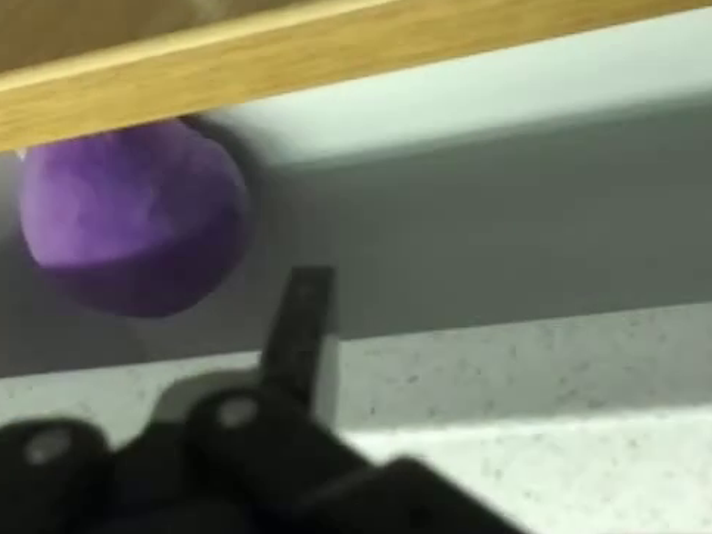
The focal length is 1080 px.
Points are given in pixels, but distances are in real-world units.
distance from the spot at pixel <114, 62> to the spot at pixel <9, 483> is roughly 13.4 centimetres
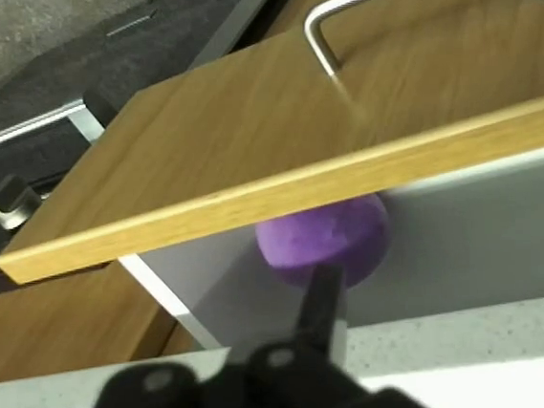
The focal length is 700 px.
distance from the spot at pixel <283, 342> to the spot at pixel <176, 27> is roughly 85.2 centimetres
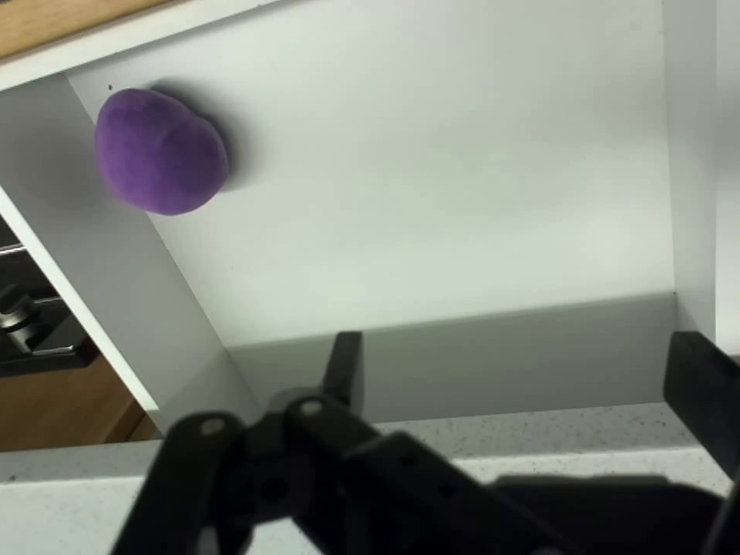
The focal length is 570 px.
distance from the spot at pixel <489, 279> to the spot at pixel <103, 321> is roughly 26.5 centimetres
